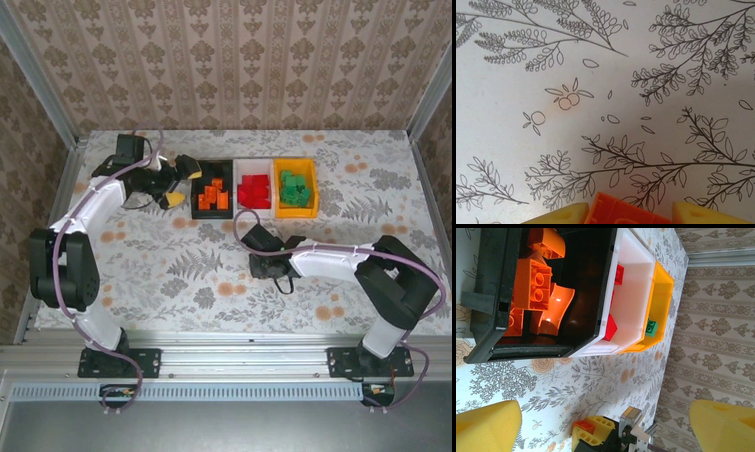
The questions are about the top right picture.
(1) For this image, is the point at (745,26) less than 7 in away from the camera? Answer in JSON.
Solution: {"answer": true}
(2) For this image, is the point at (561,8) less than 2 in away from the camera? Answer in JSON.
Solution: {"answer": false}
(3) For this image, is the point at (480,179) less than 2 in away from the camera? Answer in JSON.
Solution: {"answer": false}
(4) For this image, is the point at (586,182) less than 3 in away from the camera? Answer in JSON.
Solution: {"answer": false}
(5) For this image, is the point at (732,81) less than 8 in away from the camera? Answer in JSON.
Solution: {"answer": true}
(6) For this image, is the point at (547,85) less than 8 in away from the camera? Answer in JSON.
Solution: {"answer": true}
